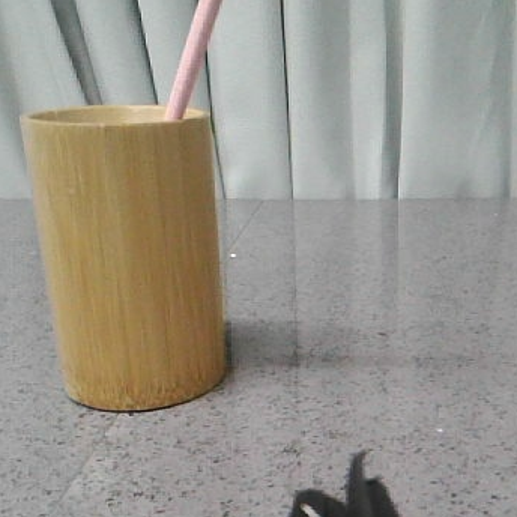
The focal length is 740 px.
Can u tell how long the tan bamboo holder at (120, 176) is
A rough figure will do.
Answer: Approximately 6 in.
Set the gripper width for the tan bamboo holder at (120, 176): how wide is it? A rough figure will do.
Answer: I'd put it at 3 in.
